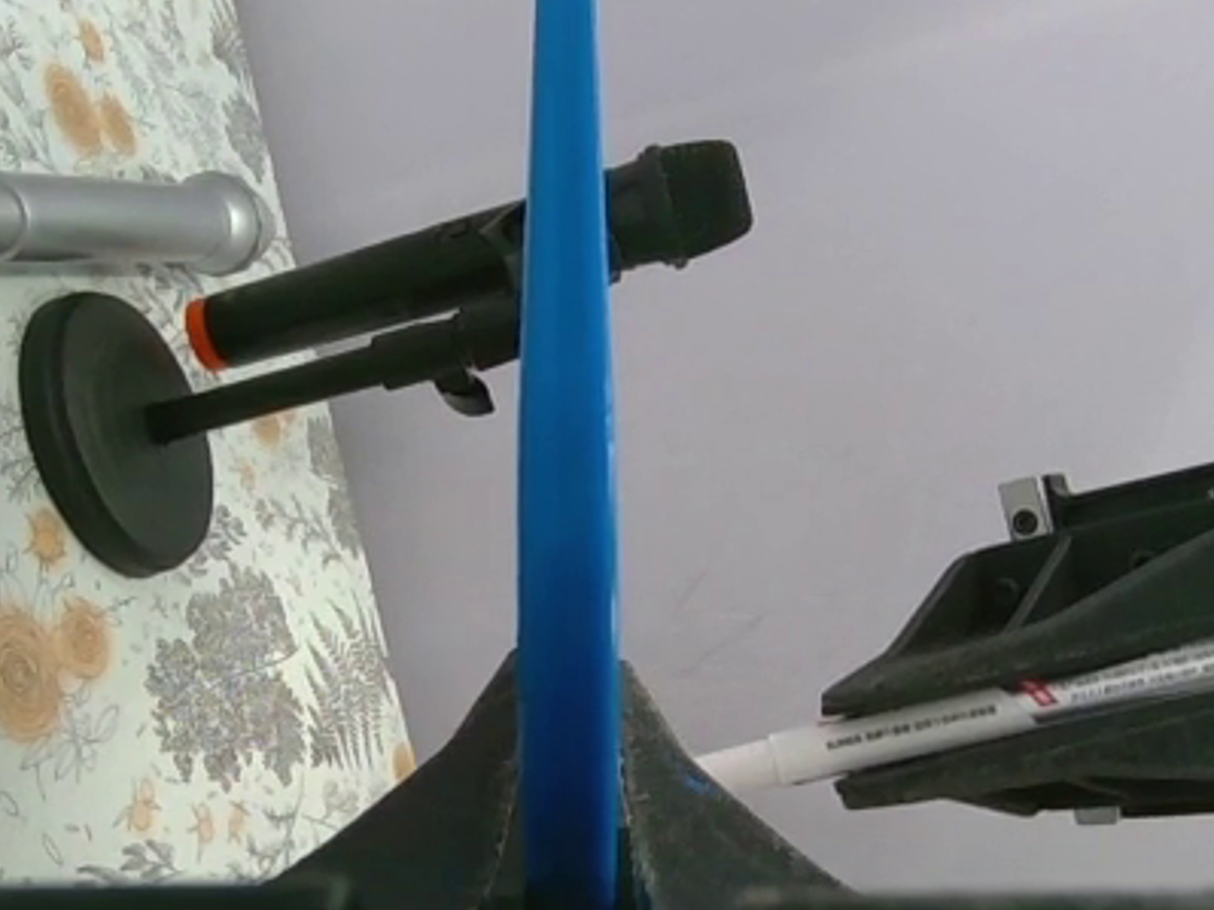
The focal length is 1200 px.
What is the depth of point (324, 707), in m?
0.63
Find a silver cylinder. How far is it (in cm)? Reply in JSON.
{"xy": [208, 223], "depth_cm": 54.0}
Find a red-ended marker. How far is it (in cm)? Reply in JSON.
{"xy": [816, 753], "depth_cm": 21.2}
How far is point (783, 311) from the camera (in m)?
0.77
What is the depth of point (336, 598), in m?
0.69
